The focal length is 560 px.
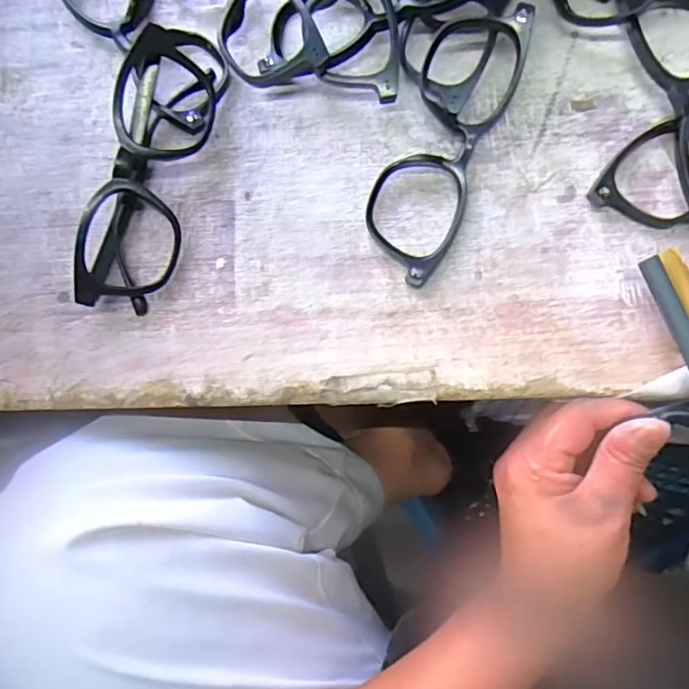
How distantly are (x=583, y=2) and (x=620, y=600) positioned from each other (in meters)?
0.401

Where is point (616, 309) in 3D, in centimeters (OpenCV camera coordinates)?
(13.3, -1.7, 27.7)

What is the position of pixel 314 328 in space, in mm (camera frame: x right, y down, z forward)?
(-15, -8, 287)

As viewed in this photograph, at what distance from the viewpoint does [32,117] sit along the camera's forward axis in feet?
1.037

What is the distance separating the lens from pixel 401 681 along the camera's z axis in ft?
0.885

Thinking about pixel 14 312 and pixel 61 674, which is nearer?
pixel 61 674

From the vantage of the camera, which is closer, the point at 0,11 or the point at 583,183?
the point at 583,183

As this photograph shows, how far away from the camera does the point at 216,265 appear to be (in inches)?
11.64

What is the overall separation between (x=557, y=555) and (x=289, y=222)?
0.207 metres

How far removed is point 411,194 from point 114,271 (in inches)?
6.26

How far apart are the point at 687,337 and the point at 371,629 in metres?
0.257

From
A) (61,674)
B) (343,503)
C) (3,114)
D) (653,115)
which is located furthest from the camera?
(343,503)

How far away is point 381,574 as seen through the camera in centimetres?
55.8

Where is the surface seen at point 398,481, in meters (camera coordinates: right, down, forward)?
(0.047, 0.120, 0.496)

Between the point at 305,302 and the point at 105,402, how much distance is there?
0.115 metres

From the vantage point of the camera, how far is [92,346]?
0.970 ft

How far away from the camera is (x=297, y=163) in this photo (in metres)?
0.299

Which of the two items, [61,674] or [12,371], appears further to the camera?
[12,371]

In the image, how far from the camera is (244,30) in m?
0.311

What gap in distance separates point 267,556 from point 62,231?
207mm

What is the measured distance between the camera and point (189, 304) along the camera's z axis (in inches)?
11.58

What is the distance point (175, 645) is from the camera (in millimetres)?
258

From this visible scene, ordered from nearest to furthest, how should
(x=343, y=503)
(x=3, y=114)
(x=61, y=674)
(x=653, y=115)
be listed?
1. (x=61, y=674)
2. (x=653, y=115)
3. (x=3, y=114)
4. (x=343, y=503)
